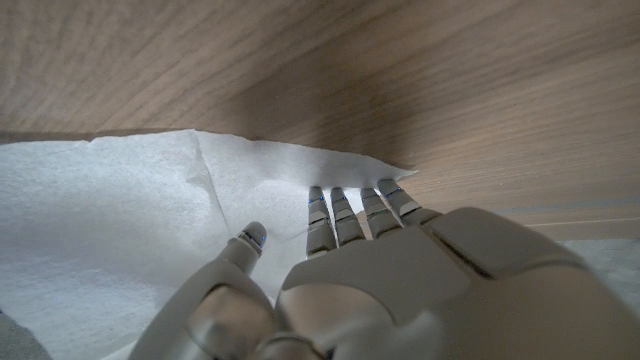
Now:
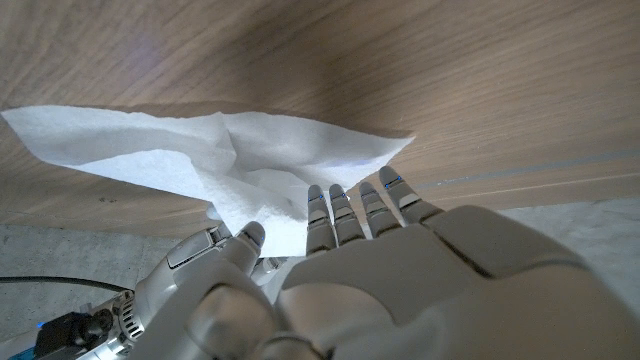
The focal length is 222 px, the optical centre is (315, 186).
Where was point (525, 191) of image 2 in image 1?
[555, 227]
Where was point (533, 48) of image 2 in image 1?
[576, 83]
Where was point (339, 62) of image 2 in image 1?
[336, 97]
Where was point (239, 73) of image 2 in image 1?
[224, 107]
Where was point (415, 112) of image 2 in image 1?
[428, 148]
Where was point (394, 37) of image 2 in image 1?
[401, 71]
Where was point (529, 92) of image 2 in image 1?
[567, 130]
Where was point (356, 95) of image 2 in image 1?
[358, 131]
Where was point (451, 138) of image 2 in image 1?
[470, 174]
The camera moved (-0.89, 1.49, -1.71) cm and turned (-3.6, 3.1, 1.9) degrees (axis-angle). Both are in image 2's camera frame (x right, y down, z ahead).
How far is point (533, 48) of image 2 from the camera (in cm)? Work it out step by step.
Match in image 1: (576, 83)
Lens distortion: small, but non-square pixels can throw off triangulation
Estimated depth: about 10.6 cm
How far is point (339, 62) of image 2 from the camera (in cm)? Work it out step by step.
Match in image 1: (336, 97)
Lens distortion: small, but non-square pixels can throw off triangulation
Estimated depth: about 10.6 cm
